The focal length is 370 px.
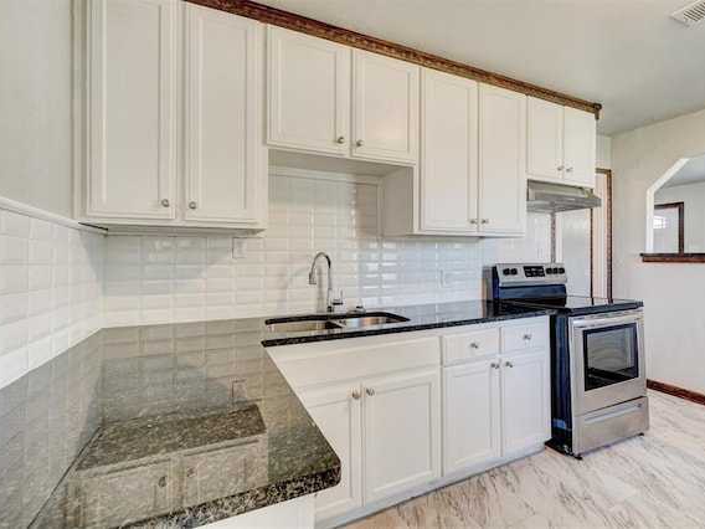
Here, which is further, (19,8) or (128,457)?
(19,8)

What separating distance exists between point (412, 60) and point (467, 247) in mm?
1319

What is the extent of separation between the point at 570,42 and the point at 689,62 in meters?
0.91

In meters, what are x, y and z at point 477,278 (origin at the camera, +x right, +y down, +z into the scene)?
(0.95, 0.11, 2.74)

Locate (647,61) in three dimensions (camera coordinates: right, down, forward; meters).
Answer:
(1.85, -1.27, 2.23)

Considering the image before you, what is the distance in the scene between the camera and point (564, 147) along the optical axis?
2.59 metres

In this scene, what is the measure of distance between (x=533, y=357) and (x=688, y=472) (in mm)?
1043

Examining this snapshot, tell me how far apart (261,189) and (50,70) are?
2.67 ft

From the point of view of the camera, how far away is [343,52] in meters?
1.91

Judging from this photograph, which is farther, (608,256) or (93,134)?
(608,256)

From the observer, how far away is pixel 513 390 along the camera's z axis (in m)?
2.10

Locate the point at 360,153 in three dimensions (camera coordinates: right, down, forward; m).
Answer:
(0.05, -0.59, 1.95)

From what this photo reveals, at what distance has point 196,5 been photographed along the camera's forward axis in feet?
5.37

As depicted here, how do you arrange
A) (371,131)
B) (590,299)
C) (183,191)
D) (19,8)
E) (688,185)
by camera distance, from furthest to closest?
1. (688,185)
2. (590,299)
3. (371,131)
4. (183,191)
5. (19,8)

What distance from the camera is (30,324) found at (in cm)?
108

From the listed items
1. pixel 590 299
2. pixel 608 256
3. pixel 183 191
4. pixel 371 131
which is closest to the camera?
pixel 183 191

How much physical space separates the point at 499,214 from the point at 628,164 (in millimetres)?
2167

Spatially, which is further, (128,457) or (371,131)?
(371,131)

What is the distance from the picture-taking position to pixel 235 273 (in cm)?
203

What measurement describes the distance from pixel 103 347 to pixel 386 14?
1.96 metres

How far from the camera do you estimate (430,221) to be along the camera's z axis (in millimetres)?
2148

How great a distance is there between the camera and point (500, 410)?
81.1 inches

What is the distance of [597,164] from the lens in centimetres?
357
